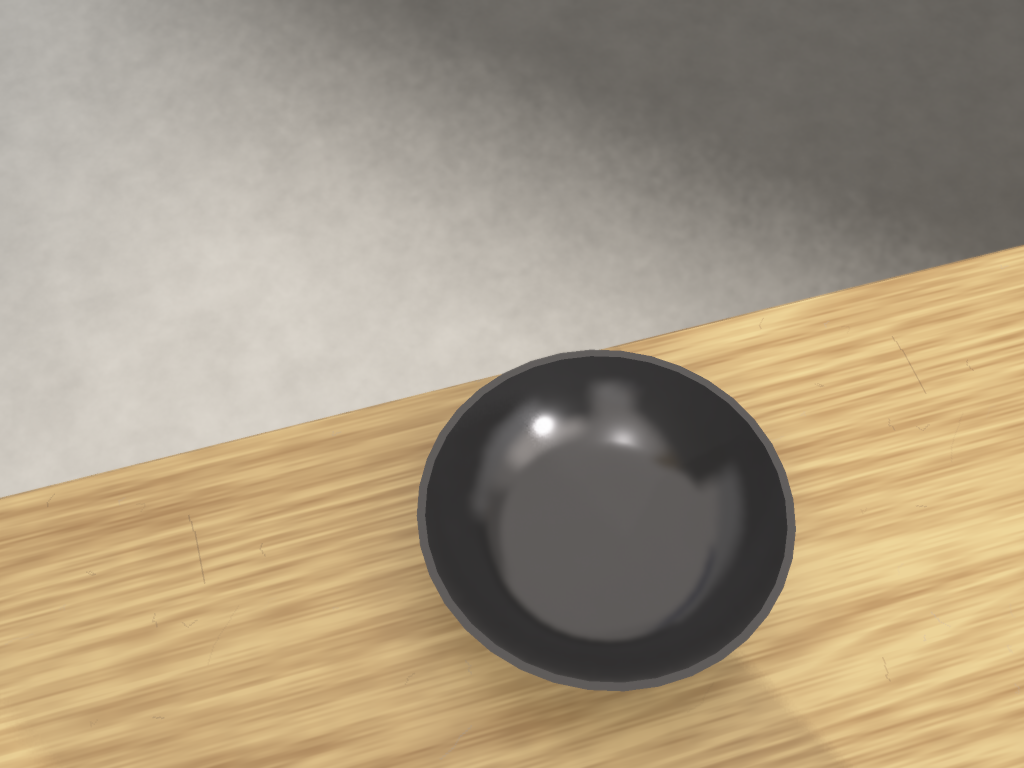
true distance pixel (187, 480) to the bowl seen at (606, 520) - 16.5 centimeters
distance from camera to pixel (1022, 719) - 47.3 centimeters
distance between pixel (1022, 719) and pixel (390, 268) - 133.9 centimeters
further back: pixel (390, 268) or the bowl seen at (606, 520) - pixel (390, 268)
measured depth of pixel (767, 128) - 187.3 centimeters
